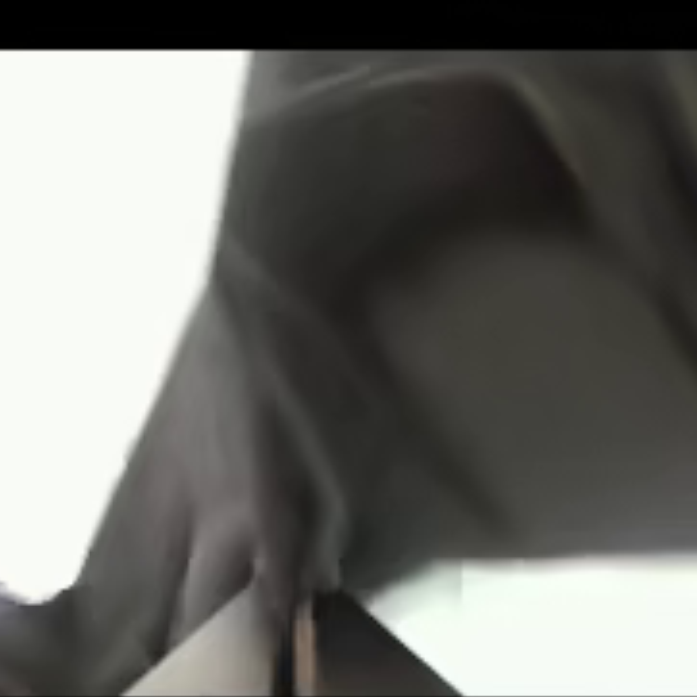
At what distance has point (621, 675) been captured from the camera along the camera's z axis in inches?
11.70

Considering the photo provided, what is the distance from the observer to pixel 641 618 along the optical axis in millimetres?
289

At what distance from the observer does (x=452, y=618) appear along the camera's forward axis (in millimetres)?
331

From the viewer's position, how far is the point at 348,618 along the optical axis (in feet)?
0.526

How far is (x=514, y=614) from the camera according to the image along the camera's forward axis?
0.316 m

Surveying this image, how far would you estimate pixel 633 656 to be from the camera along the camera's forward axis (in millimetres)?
292

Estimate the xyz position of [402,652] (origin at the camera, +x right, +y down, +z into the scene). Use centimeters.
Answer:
(0.9, 5.1, 14.6)

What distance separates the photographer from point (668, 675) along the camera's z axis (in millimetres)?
286

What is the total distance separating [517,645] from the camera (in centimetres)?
31.7

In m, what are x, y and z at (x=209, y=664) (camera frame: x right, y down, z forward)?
(-0.022, 0.050, 0.136)

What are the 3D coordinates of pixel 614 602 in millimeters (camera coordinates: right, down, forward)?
(88, 84, 294)

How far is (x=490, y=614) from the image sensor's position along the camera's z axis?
321 millimetres

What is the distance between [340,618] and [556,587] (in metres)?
0.165
